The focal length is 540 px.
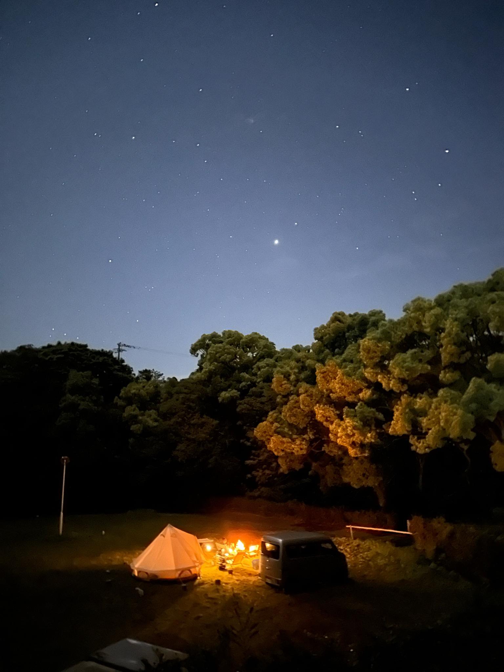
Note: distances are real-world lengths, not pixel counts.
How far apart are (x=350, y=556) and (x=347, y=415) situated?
168 inches

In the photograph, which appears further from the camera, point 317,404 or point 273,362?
point 273,362

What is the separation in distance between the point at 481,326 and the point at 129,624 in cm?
1106

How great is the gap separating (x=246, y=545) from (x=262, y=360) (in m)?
11.9

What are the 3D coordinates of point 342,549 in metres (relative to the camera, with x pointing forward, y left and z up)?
(15.83, -2.63, -6.20)

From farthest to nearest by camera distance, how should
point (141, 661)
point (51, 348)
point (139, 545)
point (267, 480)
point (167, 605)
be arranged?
point (51, 348) > point (267, 480) > point (139, 545) > point (167, 605) > point (141, 661)

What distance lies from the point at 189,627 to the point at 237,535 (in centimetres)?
941

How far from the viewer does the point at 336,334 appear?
2153 cm

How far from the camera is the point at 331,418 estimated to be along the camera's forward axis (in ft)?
60.4

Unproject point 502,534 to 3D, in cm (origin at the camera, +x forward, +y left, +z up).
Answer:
(1324, -609, -482)

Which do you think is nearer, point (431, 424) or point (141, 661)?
point (141, 661)

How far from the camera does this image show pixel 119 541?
57.8 feet

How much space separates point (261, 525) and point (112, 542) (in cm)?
591

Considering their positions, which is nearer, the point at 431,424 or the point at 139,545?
the point at 431,424

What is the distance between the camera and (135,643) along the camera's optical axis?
727cm

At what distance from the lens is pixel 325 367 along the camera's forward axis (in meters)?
18.4

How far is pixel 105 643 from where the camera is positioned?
8289 millimetres

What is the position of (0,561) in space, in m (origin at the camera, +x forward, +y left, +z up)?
(14.41, 6.66, -5.98)

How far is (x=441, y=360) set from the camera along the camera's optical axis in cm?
1488

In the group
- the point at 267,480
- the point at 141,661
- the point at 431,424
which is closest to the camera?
the point at 141,661

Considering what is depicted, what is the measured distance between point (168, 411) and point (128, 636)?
17.2m

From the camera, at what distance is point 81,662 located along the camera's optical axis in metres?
6.45

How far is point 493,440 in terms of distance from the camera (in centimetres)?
1483
